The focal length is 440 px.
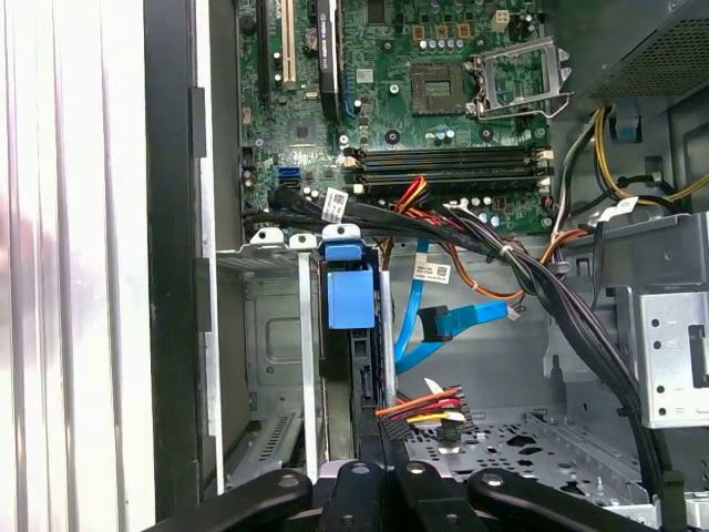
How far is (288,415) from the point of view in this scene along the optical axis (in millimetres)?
341

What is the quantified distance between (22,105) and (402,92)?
31.5 cm

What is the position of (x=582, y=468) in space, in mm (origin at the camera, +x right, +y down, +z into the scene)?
(135, 116, 255)

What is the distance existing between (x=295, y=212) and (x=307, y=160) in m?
0.073

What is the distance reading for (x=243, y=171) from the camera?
338mm

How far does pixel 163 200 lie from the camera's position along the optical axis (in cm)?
18.6

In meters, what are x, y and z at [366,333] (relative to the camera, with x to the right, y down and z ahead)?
(0.007, 0.029, 0.206)

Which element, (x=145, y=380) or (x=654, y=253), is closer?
(x=654, y=253)

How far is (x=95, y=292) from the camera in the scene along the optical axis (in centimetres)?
35.8

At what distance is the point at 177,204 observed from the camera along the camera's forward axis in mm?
186

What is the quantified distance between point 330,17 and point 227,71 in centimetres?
9.1

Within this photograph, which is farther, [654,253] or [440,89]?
[440,89]

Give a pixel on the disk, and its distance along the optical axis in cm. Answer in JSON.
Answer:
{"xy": [360, 378], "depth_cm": 20.4}

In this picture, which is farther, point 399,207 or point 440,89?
point 440,89

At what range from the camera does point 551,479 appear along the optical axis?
0.245m

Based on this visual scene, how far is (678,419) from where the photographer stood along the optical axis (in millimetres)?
196

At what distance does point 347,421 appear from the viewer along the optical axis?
0.668 ft

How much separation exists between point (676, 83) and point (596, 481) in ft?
0.892
